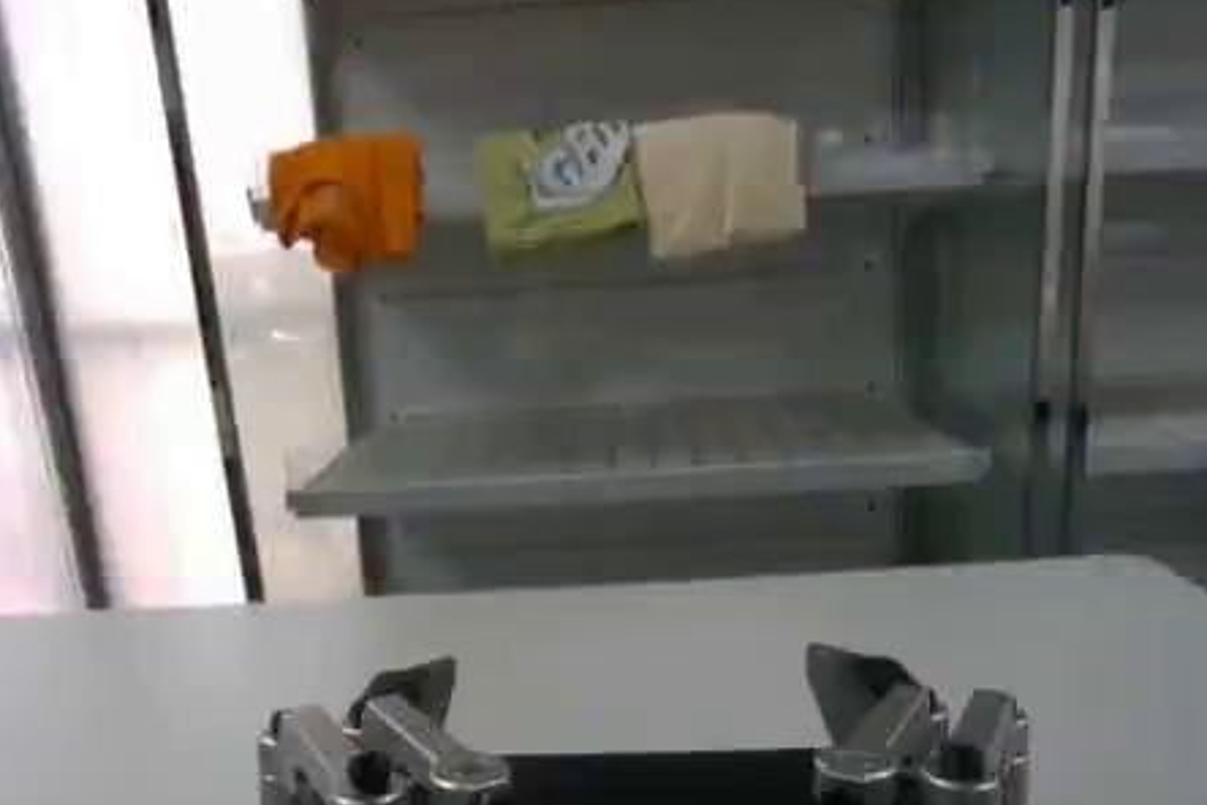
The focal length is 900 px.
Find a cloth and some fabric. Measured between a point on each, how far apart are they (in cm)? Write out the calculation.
Cloth: pixel (346, 180), depth ≈ 106.5 cm
Fabric: pixel (558, 180), depth ≈ 106.7 cm
Offset across the image ≈ 25.2 cm
Depth offset = 106.7 - 106.5 = 0.2 cm
Total distance = √(offset across the image² + depth offset²) = √(25.2² + 0.2²) = 25.2 cm
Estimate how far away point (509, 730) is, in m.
0.45
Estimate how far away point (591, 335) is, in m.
1.49
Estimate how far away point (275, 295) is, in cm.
169.8
